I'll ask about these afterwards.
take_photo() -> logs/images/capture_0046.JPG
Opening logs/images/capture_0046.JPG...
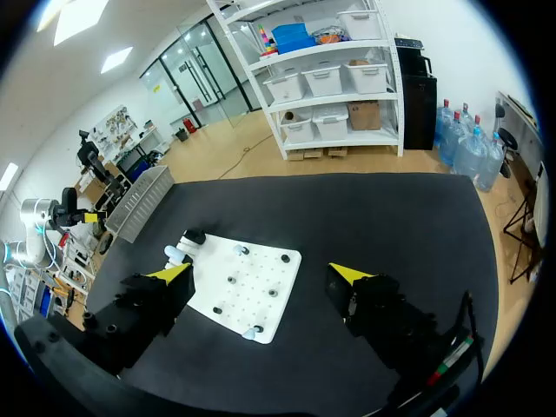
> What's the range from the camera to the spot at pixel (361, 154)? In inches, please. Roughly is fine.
Approx. 59 inches.
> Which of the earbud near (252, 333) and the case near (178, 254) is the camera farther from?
The case.
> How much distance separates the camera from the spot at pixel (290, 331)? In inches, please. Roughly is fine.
Approx. 8 inches.
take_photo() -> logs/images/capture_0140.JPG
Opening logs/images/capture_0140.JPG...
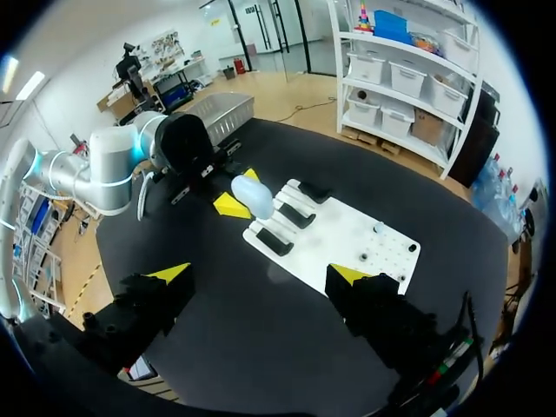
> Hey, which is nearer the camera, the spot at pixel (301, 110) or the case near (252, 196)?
The case near (252, 196).
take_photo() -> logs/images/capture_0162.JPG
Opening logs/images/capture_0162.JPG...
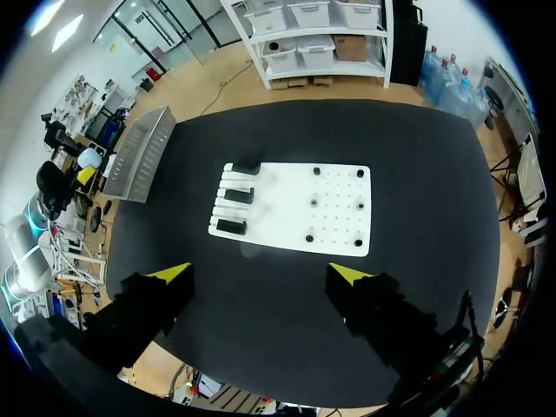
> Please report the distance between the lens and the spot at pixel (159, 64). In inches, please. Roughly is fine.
Approx. 102 inches.
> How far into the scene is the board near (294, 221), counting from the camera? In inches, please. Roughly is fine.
Approx. 12 inches.
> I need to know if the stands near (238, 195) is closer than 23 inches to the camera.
Yes.
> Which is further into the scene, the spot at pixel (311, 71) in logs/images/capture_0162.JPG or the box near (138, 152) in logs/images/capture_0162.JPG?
The spot at pixel (311, 71) in logs/images/capture_0162.JPG.
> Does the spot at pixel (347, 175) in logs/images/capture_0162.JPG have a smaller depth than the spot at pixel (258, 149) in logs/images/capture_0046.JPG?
Yes.
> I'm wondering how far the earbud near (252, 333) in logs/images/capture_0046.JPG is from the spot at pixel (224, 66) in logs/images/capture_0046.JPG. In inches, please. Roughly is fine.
Approx. 149 inches.
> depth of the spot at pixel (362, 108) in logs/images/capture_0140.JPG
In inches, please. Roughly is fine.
Approx. 50 inches.
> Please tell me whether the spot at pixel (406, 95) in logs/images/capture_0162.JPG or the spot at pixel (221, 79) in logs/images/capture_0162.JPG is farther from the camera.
The spot at pixel (221, 79) in logs/images/capture_0162.JPG.
